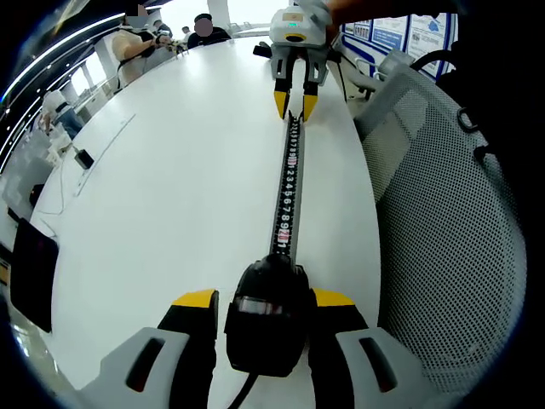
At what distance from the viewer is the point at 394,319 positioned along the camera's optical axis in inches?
5.59

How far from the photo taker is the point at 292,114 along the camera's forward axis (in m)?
0.304

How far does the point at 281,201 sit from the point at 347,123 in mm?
218

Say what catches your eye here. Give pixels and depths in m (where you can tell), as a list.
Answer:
- grey mesh chair (442, 214)
- case (266, 317): 0.074 m

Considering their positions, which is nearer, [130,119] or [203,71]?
[130,119]

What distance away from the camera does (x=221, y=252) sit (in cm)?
18.9

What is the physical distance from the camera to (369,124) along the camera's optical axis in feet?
0.886

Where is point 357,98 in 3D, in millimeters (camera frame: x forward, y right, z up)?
(1509, 957, 1171)

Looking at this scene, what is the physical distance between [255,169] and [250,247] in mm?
107

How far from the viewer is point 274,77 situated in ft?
0.769

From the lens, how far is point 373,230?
0.192 meters

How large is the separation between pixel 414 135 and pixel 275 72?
234mm

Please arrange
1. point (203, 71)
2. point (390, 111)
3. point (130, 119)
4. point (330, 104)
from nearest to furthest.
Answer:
point (390, 111)
point (330, 104)
point (130, 119)
point (203, 71)

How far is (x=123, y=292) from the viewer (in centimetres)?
15.8

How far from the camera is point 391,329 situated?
138 millimetres

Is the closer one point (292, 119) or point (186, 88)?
point (292, 119)

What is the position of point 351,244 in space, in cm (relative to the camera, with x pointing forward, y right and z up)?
(18.6, 9.4, -4.3)

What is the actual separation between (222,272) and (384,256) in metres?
0.206
